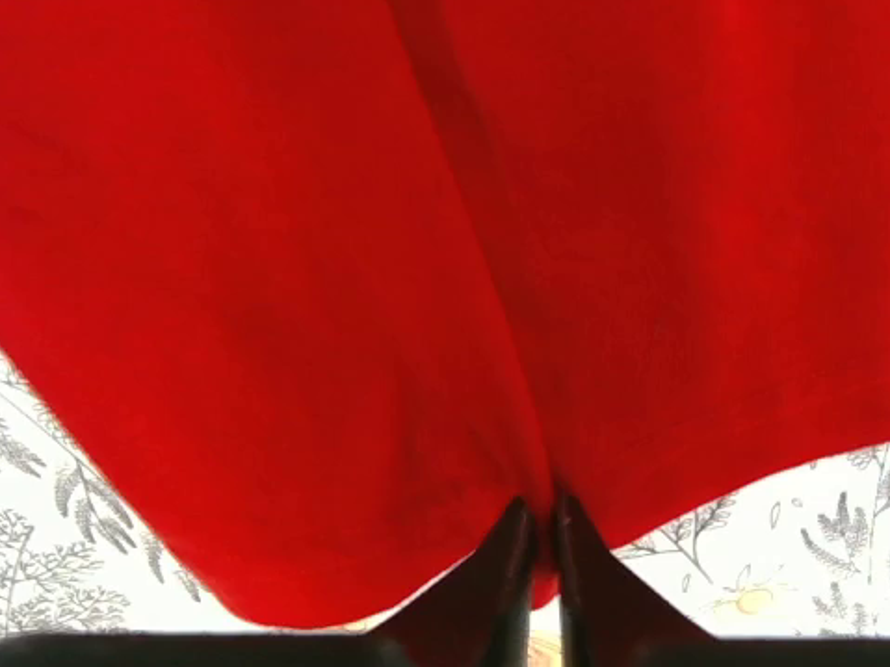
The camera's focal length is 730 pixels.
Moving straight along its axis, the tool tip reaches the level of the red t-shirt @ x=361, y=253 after 1.9 cm.
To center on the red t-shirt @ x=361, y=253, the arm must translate left.
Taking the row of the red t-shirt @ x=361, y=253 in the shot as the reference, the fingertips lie below it.
